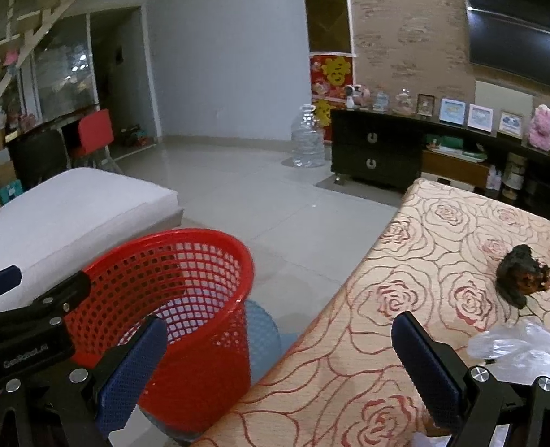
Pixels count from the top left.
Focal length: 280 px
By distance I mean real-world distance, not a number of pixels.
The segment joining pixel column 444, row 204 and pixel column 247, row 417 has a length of 43.2 cm.
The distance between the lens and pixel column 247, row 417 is 17.1 cm.
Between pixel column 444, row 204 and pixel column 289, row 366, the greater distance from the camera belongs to pixel column 444, row 204.
